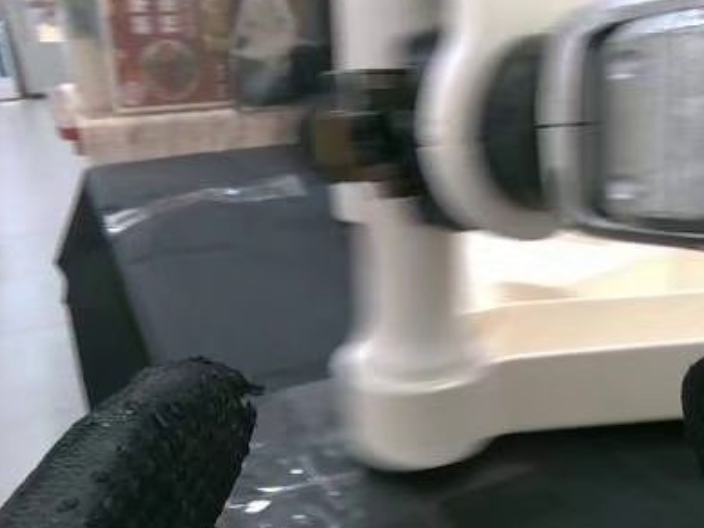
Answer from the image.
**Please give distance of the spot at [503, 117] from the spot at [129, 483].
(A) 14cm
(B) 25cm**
A

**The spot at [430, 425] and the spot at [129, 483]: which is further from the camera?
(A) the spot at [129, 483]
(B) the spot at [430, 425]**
B

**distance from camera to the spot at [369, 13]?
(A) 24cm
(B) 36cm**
A

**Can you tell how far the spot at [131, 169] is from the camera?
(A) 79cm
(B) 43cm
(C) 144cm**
A

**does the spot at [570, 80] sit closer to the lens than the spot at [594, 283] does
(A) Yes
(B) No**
A

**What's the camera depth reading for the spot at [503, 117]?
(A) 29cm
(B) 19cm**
B

